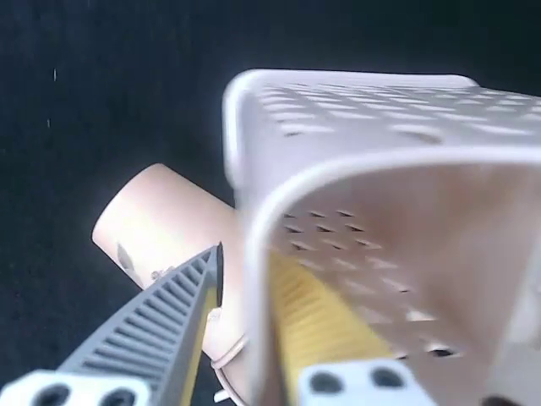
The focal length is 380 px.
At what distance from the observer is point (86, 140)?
221 mm

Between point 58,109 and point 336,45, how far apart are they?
162 millimetres

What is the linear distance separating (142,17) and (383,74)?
5.48 inches

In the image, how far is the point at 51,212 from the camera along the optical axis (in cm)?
22.5

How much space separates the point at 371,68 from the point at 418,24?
0.114 ft

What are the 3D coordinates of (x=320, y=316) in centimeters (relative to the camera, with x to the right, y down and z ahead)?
(1.5, 2.9, 9.6)

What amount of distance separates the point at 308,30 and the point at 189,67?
7.0 centimetres

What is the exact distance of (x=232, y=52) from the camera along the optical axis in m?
0.217

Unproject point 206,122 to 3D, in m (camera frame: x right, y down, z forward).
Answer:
(-0.031, -0.044, 0.223)

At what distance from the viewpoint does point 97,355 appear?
0.082m

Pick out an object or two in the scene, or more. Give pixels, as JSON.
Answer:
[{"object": "brown paper cup", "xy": [156, 220]}, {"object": "basket", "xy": [372, 169]}]

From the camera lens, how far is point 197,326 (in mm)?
100

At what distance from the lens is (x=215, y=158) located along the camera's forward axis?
0.744 ft

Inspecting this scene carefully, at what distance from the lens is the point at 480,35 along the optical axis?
221 mm

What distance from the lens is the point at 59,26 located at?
212 millimetres
